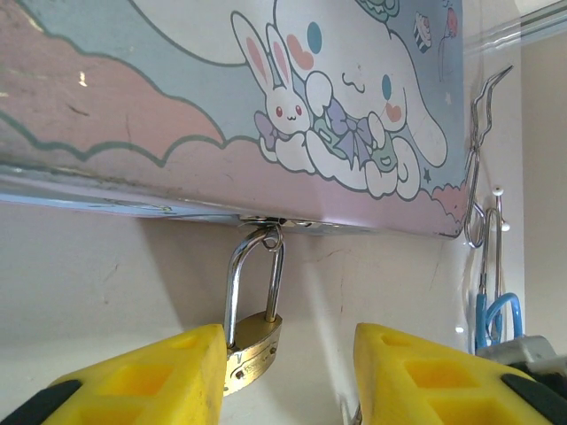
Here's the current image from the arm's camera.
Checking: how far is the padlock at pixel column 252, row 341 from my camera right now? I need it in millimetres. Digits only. 135
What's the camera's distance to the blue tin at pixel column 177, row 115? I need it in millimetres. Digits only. 60
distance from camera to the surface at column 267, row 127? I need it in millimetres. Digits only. 75
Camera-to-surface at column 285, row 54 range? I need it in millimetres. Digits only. 80
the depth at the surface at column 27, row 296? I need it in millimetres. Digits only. 104
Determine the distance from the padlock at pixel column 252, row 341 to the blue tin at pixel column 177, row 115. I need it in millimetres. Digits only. 100
